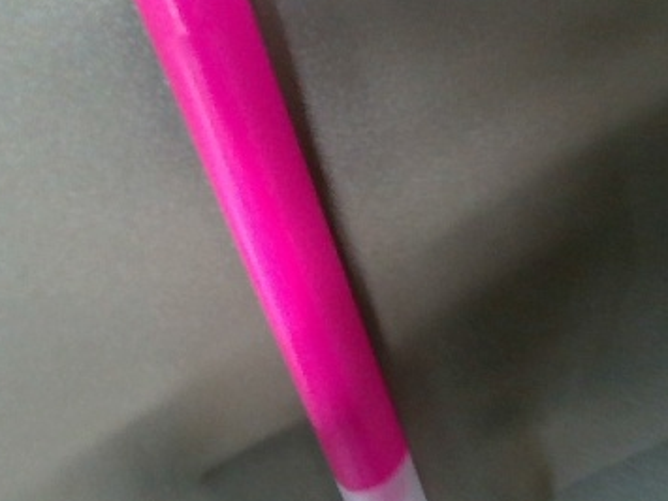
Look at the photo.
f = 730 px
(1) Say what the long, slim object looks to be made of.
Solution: It looks to be made of smooth plastic.
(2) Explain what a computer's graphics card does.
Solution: A graphics card produces the images that a computer shows on its screen.
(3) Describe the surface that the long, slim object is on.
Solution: A plain greyish surface with shadows
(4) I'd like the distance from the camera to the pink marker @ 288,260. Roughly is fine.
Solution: 5 inches
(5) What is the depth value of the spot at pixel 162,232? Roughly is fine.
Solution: 5 inches
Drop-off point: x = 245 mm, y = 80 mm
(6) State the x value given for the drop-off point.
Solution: 245 mm
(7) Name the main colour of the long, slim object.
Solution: It is mostly bright pink.
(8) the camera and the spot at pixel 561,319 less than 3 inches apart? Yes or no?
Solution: No
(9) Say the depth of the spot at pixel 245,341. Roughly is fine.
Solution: 5 inches
